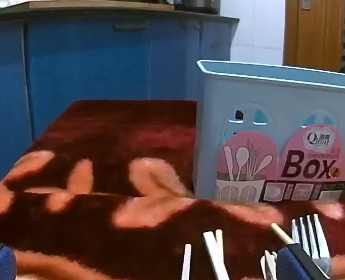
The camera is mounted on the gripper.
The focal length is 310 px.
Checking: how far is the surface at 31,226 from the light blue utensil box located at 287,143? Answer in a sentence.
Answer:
Measured in 3D, the distance from the surface at 31,226 to the light blue utensil box located at 287,143 is 21.1 centimeters.
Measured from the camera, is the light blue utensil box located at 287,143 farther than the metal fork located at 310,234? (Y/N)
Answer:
Y.
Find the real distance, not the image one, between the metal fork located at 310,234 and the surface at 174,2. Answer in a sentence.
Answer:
The real-world distance between the metal fork located at 310,234 and the surface at 174,2 is approximately 142.2 centimeters.
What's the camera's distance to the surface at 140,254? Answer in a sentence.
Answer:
The range from the camera to the surface at 140,254 is 19.4 centimeters.
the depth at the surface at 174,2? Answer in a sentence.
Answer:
The estimated depth of the surface at 174,2 from the camera is 141.1 centimeters.
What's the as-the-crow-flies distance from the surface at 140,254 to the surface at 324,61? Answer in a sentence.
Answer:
In the real scene, the surface at 140,254 and the surface at 324,61 are separated by 151.0 centimeters, point to point.
